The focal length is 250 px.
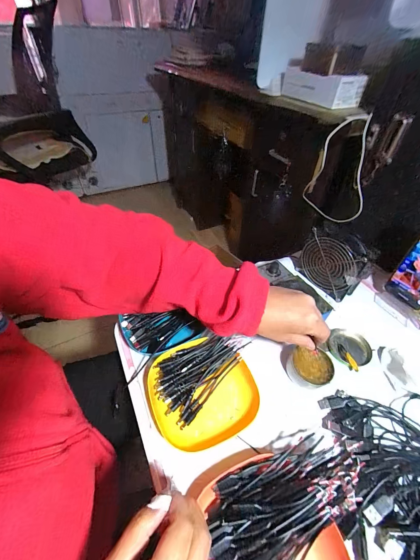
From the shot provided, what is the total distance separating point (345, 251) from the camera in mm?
439

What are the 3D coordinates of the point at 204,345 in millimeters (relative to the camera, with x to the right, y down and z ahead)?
(-8, 101, 380)

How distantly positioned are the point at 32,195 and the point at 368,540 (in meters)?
0.504

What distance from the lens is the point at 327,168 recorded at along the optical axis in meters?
0.617

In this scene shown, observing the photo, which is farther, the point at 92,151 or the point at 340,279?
the point at 92,151

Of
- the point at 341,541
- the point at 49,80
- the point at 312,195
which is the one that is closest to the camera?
the point at 341,541

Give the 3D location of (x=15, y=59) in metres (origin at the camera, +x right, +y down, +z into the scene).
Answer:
(-1.017, -1.150, 1.280)

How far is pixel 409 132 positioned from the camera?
0.452 meters

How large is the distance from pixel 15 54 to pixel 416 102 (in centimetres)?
180.3

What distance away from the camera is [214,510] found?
0.260m

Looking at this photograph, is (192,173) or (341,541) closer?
(341,541)

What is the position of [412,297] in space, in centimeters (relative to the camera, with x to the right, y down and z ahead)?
(37.6, 3.3, 45.7)

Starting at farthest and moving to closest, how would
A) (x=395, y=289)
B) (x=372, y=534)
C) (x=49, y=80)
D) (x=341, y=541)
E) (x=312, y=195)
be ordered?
(x=49, y=80), (x=312, y=195), (x=395, y=289), (x=372, y=534), (x=341, y=541)

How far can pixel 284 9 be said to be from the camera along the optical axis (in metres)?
0.635

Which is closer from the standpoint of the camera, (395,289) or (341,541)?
(341,541)

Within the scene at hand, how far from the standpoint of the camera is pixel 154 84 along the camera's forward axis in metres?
1.311

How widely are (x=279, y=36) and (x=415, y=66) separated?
0.486 m

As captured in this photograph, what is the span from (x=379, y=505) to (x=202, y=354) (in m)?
0.255

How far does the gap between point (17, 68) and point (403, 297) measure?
199.1 cm

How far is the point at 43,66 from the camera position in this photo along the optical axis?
1206 millimetres

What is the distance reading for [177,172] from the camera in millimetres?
1453

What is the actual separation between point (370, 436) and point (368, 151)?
0.533 metres

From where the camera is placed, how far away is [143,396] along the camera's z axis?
35.5 cm
